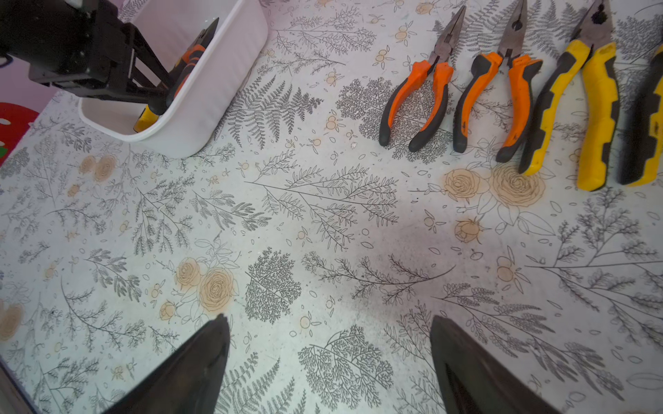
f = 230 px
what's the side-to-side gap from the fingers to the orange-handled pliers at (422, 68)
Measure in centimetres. 9.3 cm to the right
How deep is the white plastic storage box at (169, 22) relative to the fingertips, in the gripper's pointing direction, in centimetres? about 33.3 cm
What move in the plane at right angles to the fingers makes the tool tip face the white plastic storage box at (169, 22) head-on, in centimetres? 22.4 cm to the left and 15.4 cm up
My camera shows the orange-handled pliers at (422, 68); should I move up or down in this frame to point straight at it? up
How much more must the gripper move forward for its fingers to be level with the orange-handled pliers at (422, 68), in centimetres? about 19.9 cm
